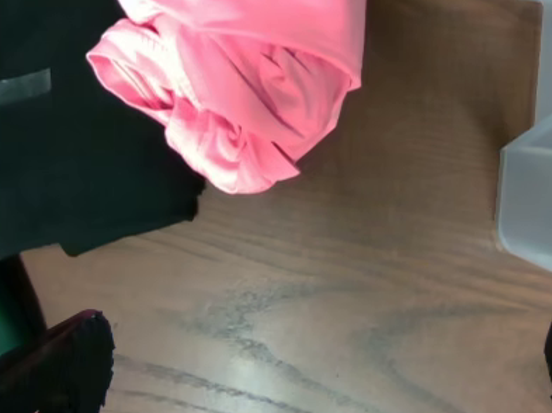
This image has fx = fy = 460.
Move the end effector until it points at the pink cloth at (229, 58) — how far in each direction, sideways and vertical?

The move is 1.9 inches left and 0.7 inches up.

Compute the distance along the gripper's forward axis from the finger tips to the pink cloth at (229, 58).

About 7.0 inches.

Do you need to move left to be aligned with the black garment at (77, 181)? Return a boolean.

true

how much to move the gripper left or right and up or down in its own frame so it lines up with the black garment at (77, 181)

To center the black garment at (77, 181) on the tool axis, the gripper moves 5.2 inches left and 1.7 inches down.

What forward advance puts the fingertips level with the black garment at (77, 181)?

5.9 inches forward.

